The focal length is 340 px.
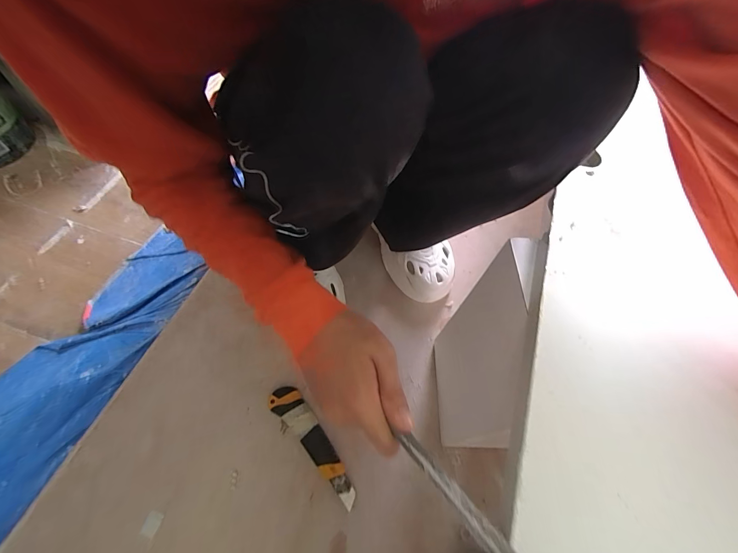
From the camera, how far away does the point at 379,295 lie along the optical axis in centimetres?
55.8

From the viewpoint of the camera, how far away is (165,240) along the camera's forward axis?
2.009 feet

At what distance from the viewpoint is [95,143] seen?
259 millimetres

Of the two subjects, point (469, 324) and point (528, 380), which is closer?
point (528, 380)

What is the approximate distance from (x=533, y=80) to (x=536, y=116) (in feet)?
0.087

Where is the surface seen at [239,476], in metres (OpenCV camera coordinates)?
(-0.160, 0.247, 0.420)

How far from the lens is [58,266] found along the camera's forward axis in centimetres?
58.2

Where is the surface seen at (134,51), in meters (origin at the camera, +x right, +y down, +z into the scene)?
(-0.141, -0.136, 0.205)

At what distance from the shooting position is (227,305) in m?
0.533

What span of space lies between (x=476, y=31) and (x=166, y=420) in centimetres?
54.9

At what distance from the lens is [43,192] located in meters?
0.656

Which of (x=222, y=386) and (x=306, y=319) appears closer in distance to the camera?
(x=306, y=319)

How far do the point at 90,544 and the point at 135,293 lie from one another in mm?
340

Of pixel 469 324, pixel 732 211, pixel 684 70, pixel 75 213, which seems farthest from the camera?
pixel 75 213

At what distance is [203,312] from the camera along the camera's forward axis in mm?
529

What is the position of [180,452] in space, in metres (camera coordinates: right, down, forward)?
(-0.236, 0.221, 0.426)

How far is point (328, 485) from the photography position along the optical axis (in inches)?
16.74

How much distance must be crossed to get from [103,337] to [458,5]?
2.012 ft

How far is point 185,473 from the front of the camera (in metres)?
0.416

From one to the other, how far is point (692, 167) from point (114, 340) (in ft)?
2.239

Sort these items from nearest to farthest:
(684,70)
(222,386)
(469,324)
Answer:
(684,70) < (469,324) < (222,386)

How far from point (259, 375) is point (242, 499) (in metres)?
0.147
